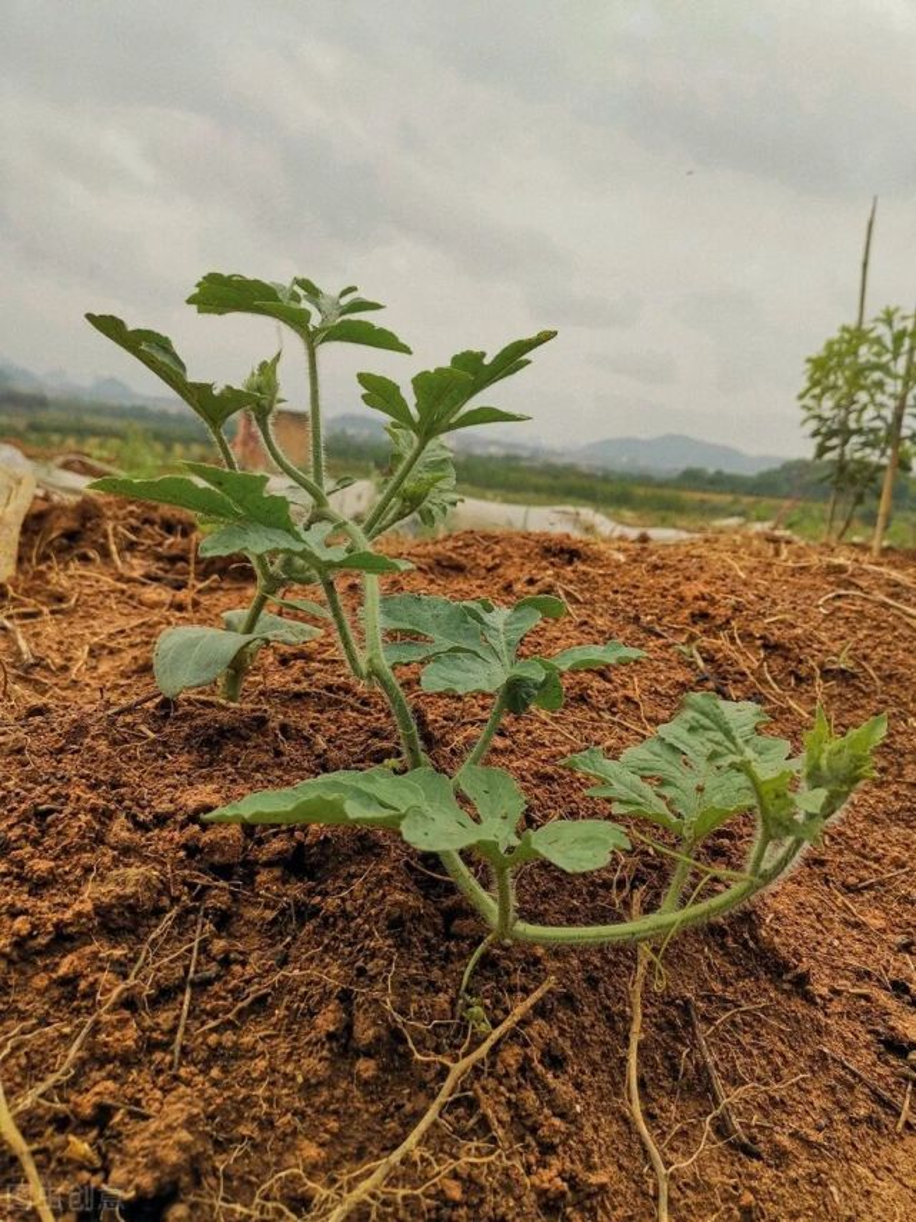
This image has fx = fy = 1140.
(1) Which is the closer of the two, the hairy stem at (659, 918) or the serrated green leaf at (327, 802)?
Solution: the serrated green leaf
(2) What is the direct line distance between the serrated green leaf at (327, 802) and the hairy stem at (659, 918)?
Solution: 4.6 in
